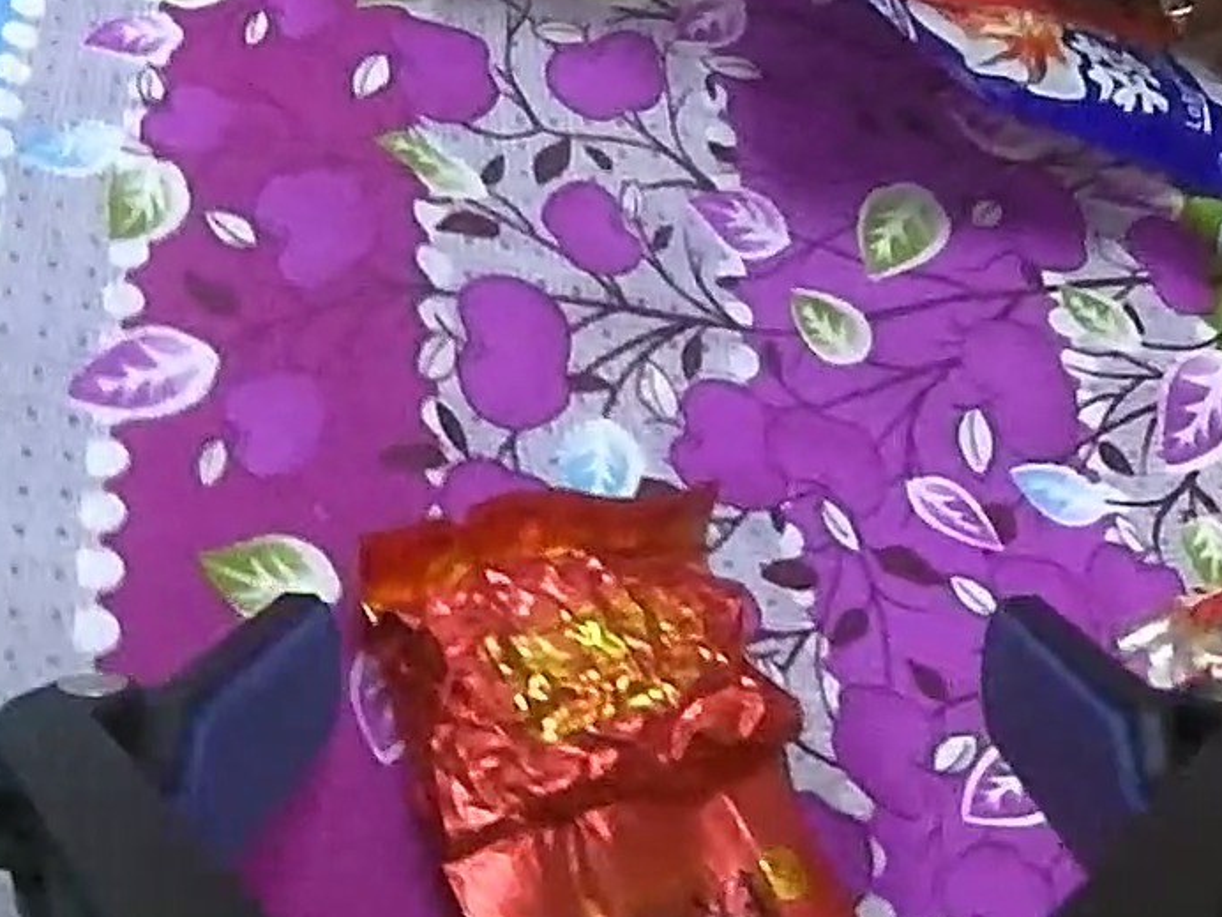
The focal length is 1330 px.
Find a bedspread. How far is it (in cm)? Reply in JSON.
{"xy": [142, 228], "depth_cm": 20.2}
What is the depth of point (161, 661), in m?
0.163
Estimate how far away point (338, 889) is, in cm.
14.9
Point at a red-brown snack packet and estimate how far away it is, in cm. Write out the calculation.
Location: (594, 730)
Edges: (430, 812), (794, 702)
Apparent size = √((794 - 430)² + (812 - 702)²) = 380 px
Actual size ≈ 4.4 cm
Distance from the camera = focal length · actual size / apparent size = 1330 · 4.4 / 380 = 15.4 cm
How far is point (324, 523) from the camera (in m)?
0.184
